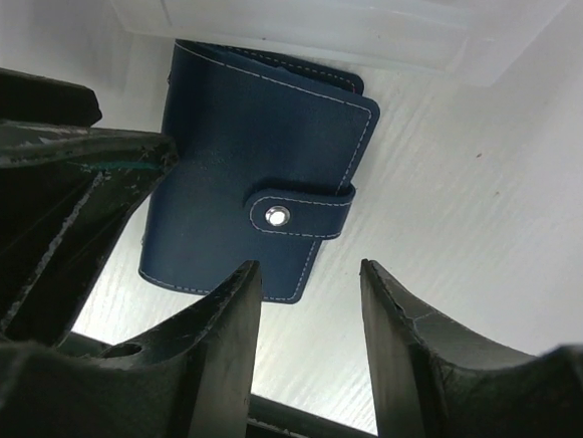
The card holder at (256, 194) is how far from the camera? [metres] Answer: 0.166 metres
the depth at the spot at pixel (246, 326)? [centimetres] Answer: 11.4 centimetres
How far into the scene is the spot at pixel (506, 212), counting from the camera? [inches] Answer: 7.6 inches
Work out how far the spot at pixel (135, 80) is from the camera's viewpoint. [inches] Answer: 6.9 inches
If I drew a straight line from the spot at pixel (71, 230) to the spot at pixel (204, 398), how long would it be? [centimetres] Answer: 7.5 centimetres
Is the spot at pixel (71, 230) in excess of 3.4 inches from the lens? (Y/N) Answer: Y
